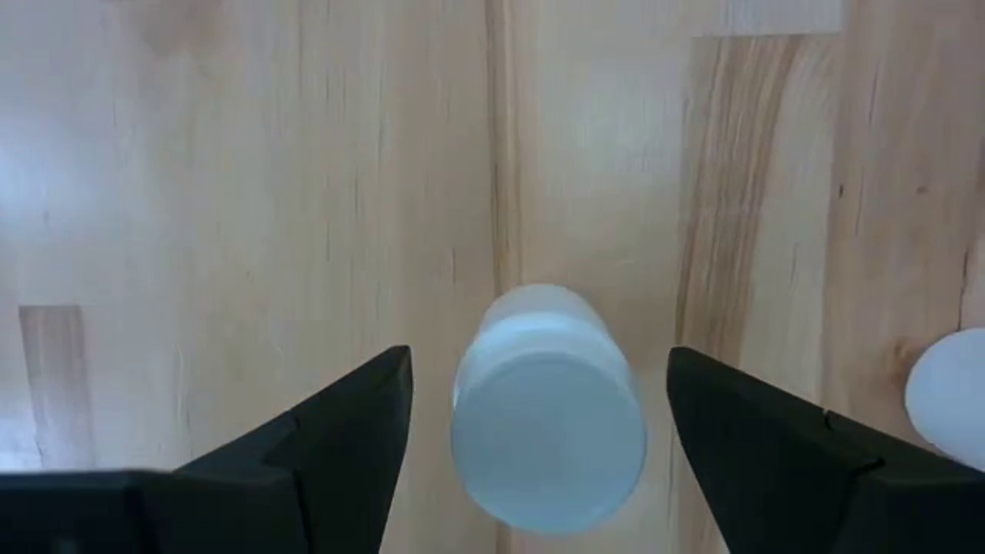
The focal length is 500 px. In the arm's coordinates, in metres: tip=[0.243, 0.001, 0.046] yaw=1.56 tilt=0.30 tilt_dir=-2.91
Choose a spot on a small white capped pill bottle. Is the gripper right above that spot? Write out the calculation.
Small white capped pill bottle: pixel (548, 408)
Going straight down, the gripper lands at: (542, 368)
Error right in the picture ≈ 0.001 m
Error up in the picture ≈ -0.003 m
Picture right, in the arm's axes = (cos(yaw), sin(yaw)) = (cos(1.56), sin(1.56)) = (0.011, 1.000)
Picture up, in the arm's axes = (-sin(yaw), cos(yaw)) = (-1.000, 0.011)
Move = error right × picture right + error up × picture up = 0.001 × (0.011, 1.000) + (-0.003) × (-1.000, 0.011) = (0.003, 0.001) m
Goal = tip + move = (0.243, 0.001) + (0.003, 0.001) = (0.246, 0.002) m
Distance to move = √(0.003² + 0.001²) = 0.003 m
Lined up (within 0.02 m)? 0.003 < 0.02, so yes
